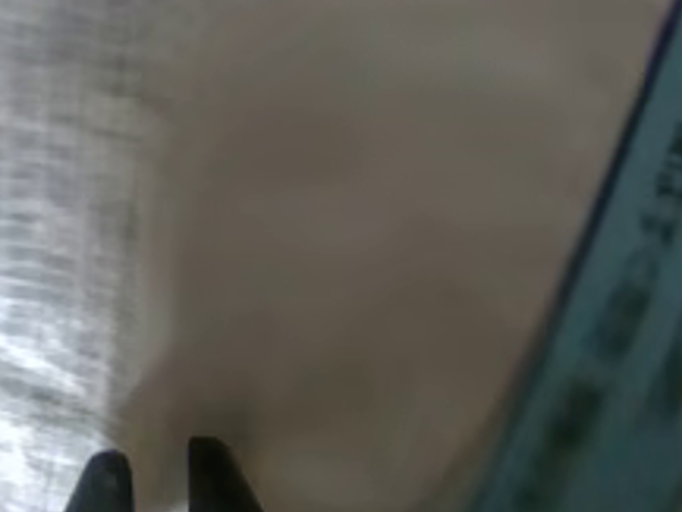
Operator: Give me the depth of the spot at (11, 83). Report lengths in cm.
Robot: Around 13.0 cm
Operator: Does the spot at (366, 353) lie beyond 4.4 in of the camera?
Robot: Yes
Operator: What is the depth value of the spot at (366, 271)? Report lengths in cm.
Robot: Around 14.9 cm
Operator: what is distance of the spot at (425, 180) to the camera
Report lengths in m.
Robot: Around 0.143 m
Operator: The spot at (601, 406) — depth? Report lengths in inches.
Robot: Around 6.1 in
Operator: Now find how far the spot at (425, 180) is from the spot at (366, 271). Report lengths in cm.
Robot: Around 1.6 cm
